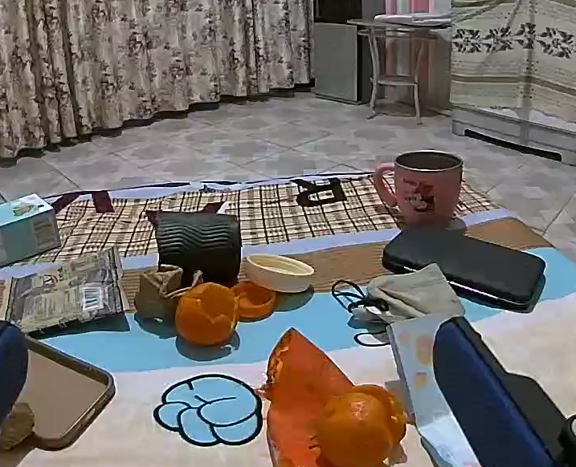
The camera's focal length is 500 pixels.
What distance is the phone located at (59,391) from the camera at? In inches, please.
~12.6 inches

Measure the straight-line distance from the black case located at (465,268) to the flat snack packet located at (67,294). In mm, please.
~360 millimetres

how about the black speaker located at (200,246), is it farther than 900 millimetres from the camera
no

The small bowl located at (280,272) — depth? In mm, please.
~417 millimetres

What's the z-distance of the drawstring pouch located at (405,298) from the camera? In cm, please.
~38.6 centimetres

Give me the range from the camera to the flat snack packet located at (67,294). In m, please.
~0.408 metres

